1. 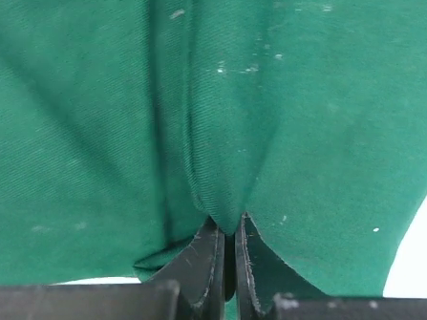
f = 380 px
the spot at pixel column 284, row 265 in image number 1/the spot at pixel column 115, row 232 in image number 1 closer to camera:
The spot at pixel column 284, row 265 in image number 1
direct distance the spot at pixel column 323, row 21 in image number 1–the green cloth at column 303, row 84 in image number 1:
2.3 cm
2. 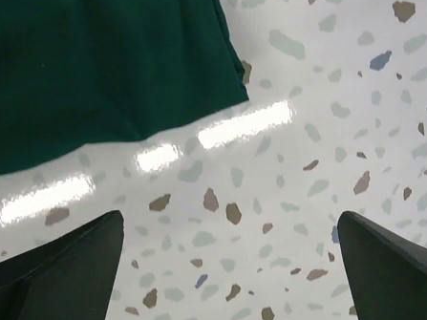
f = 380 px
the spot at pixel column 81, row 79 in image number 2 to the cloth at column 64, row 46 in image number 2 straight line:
2.2 cm
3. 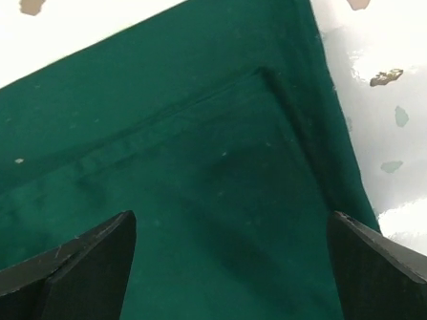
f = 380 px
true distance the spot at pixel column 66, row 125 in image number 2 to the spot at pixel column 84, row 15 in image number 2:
7.2 cm
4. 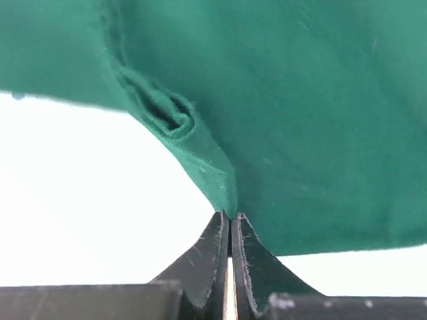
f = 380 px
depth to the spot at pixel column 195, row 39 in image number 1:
12.7 cm
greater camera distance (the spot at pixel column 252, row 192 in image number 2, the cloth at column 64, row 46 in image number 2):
The spot at pixel column 252, row 192 in image number 2
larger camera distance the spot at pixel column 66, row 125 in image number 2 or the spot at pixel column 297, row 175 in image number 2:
The spot at pixel column 297, row 175 in image number 2
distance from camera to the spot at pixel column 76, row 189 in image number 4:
40.8 cm
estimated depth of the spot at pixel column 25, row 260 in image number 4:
45.1 cm
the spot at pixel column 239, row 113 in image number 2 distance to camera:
28.2 cm
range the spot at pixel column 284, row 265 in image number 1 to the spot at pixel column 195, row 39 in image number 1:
7.9 cm
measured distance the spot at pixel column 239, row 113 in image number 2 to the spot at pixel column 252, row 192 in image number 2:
6.7 cm
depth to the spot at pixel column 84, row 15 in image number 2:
24.1 cm
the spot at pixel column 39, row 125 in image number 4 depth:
40.9 cm
